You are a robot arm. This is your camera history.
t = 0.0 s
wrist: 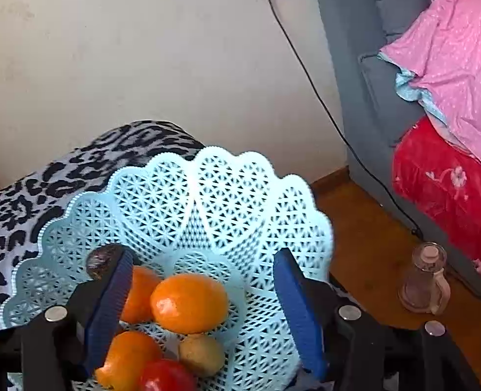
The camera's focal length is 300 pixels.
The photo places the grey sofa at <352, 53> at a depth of 949 millimeters.
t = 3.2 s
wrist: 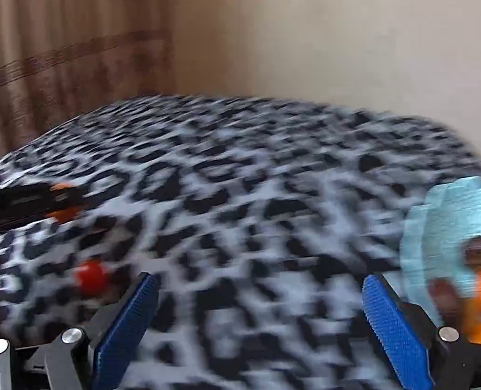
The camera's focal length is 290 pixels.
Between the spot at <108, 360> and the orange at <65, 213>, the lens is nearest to the spot at <108, 360>.
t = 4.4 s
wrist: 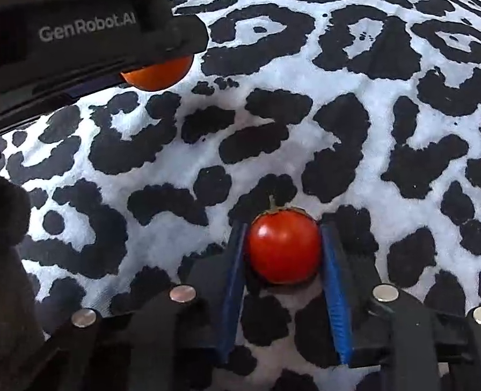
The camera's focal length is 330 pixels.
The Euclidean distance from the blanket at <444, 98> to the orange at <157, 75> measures 152 millimeters.
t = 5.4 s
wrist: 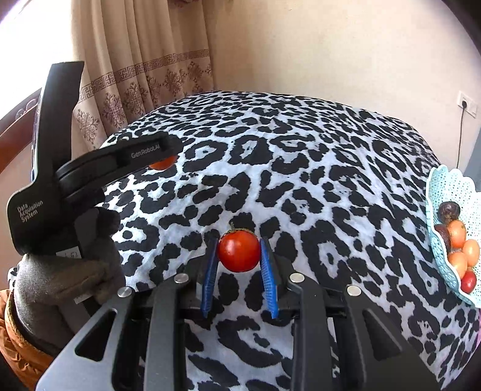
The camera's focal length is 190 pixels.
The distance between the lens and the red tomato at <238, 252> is 108 millimeters.
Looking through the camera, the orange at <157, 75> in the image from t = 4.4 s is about 138 millimeters away.
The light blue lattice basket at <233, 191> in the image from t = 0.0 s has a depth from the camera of 228 millimeters.
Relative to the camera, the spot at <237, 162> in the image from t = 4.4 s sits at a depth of 154 millimeters.
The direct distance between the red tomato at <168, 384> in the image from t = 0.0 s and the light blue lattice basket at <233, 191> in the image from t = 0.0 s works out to 145 millimeters.
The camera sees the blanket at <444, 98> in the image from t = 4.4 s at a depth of 152 millimeters.
